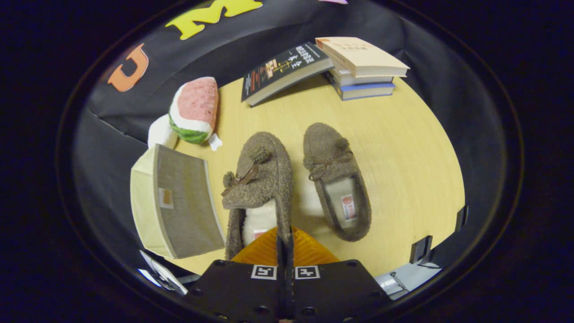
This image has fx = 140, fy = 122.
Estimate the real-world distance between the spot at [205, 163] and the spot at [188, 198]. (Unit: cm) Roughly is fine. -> about 14 cm
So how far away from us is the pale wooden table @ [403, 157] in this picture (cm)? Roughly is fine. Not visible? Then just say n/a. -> about 23 cm
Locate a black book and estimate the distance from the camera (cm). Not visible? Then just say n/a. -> [282, 70], 29 cm
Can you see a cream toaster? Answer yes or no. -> no
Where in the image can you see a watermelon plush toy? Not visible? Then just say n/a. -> [195, 109]
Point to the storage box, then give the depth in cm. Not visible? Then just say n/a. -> [180, 202], 22 cm
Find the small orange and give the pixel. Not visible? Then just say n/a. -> n/a
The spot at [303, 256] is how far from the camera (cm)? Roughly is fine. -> about 8 cm
